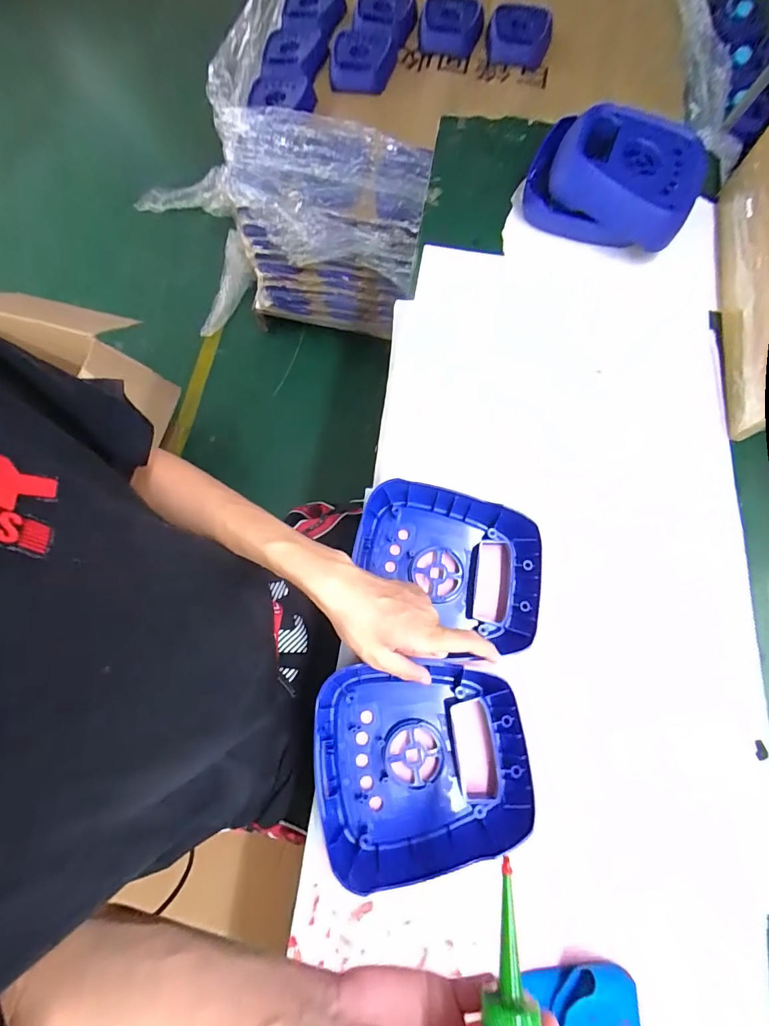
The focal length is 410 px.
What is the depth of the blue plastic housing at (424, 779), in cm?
36.6
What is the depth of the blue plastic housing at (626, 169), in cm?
55.0
